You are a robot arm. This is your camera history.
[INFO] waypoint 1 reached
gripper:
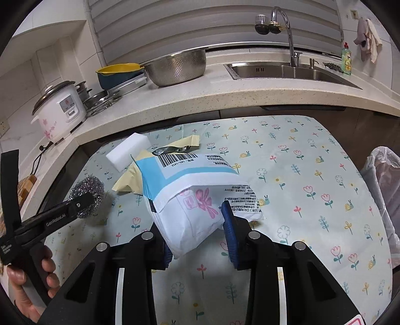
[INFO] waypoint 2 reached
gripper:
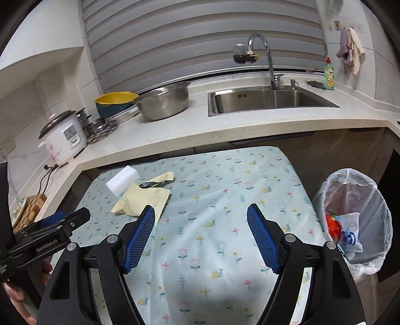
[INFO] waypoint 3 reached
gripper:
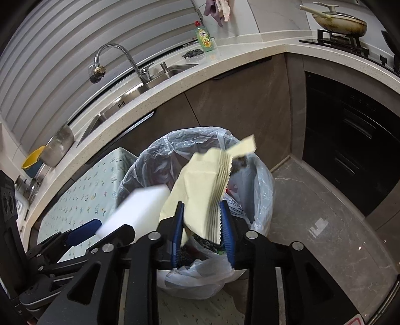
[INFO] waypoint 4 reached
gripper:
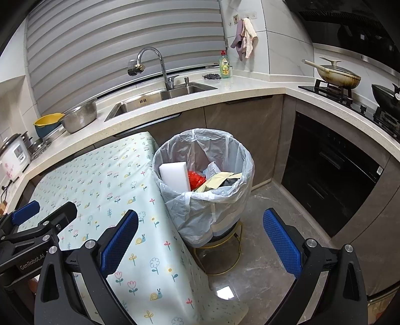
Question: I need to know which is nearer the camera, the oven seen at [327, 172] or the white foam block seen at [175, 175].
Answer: white foam block

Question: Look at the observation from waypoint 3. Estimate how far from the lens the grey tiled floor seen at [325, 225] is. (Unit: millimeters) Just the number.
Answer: 626

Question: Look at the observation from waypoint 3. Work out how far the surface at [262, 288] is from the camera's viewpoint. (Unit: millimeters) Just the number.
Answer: 43

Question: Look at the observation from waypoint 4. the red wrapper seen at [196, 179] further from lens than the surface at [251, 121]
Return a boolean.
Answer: false

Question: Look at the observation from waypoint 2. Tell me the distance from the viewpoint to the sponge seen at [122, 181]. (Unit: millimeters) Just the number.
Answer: 405

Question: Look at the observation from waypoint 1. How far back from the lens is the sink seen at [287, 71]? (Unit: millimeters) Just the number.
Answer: 612

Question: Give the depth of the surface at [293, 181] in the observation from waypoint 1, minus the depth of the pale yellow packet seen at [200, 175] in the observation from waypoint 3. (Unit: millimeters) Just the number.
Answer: 74

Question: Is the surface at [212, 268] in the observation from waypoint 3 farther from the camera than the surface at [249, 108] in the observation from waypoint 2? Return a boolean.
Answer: false

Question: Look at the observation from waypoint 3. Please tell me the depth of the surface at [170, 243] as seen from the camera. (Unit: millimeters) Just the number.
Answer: 75

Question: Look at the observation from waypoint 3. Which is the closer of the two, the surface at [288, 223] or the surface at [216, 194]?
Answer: surface at [216, 194]

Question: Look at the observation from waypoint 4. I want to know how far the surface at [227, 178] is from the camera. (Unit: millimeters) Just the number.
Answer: 344

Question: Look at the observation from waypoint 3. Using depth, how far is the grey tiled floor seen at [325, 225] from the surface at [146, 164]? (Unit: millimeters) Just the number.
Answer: 944

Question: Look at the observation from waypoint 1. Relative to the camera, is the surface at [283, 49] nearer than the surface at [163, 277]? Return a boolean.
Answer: false

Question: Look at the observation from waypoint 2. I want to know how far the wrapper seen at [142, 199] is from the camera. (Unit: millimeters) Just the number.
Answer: 316

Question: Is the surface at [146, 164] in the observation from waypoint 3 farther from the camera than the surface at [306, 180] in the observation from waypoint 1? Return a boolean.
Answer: true

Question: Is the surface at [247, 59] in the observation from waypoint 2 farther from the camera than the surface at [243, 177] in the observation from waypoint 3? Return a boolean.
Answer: true

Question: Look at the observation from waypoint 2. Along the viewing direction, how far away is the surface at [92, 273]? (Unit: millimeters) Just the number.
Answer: 211

